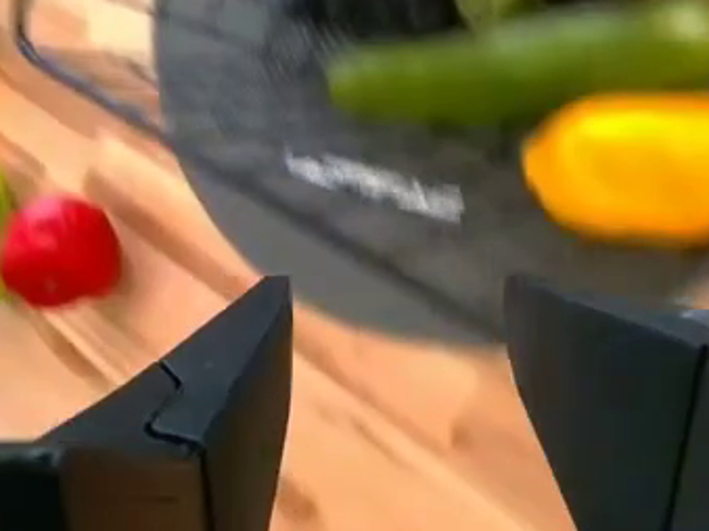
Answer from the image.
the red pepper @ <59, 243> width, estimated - 6 cm.
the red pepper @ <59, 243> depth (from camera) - 38 cm.
